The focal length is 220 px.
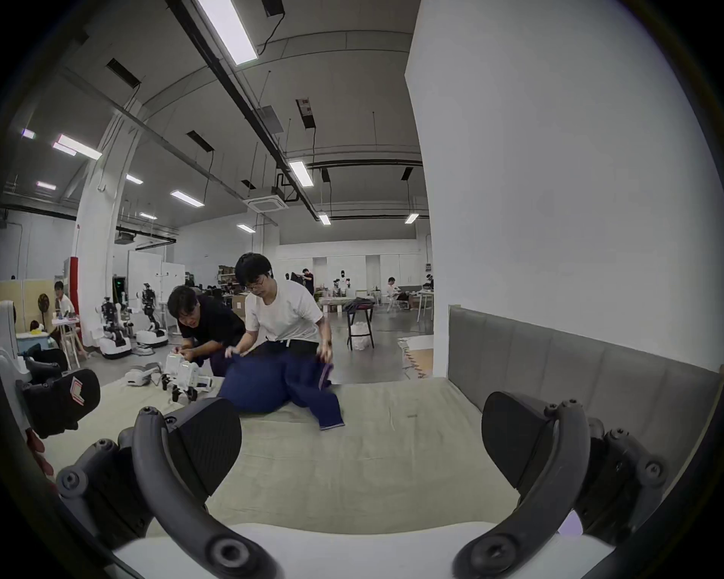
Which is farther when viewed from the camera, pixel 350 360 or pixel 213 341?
pixel 350 360

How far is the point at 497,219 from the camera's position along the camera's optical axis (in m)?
0.668

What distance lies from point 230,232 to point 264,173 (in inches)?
134.39

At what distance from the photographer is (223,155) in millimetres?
5030

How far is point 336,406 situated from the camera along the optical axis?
2.412 ft

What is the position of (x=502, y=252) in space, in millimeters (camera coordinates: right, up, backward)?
(501, 131, -659)

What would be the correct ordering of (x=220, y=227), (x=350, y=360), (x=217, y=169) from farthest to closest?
(x=220, y=227)
(x=217, y=169)
(x=350, y=360)

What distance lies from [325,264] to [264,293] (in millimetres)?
7589

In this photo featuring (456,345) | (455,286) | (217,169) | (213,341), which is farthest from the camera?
(217,169)

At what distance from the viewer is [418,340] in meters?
3.426

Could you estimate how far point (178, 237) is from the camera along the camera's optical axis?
7.930m

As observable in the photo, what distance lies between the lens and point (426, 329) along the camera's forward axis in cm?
419.4

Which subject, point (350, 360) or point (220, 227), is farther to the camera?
point (220, 227)

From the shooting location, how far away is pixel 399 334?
403.5 centimetres

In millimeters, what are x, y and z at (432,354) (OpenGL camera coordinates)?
(914, -853, -2644)

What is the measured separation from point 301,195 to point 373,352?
16.146 ft

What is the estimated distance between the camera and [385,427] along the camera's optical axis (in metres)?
0.653

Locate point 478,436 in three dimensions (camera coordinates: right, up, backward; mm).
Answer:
(378, -475, -528)

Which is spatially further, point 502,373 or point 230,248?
point 230,248

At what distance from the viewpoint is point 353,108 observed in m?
4.144

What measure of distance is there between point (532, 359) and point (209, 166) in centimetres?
862.7

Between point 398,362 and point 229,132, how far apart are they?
6782mm

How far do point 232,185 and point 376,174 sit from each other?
578.1cm
